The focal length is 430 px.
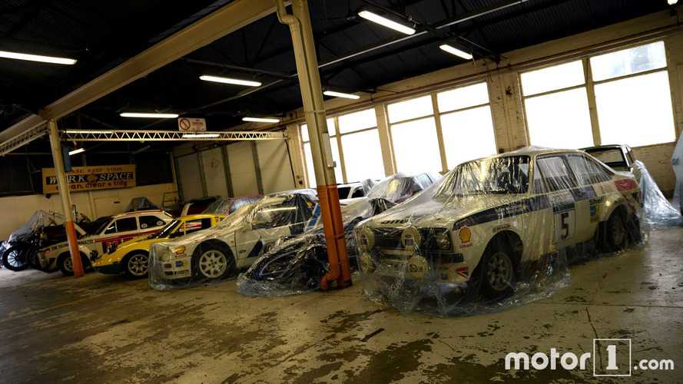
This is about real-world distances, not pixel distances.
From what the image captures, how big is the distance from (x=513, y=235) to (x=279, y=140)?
16.1 meters

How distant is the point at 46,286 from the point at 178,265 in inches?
216

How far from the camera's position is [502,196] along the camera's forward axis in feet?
15.2

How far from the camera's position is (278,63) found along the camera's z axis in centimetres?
1341

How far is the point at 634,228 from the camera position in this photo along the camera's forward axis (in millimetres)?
5750

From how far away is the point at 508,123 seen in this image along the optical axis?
13.4 m

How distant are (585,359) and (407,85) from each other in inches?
525

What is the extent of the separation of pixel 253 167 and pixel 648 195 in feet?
54.5

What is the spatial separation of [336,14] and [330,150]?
20.0 ft

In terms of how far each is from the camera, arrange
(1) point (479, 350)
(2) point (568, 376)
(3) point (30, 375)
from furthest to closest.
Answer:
1. (3) point (30, 375)
2. (1) point (479, 350)
3. (2) point (568, 376)

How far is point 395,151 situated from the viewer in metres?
16.3

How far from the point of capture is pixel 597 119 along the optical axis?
12297 mm

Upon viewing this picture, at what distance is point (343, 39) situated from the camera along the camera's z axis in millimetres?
12227

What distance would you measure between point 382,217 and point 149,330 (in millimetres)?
3231

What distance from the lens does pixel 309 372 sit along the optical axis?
340 centimetres

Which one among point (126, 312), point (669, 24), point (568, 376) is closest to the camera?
point (568, 376)

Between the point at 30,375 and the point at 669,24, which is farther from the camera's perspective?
the point at 669,24

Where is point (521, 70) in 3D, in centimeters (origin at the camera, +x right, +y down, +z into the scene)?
(553, -374, 1310)

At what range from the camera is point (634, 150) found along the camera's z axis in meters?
11.9

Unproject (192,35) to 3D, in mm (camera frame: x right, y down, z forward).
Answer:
(-2772, -2908, 7926)

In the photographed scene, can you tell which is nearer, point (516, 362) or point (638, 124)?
point (516, 362)

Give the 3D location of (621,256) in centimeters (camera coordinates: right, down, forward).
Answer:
(355, 82, 541)

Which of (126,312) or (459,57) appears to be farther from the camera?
(459,57)
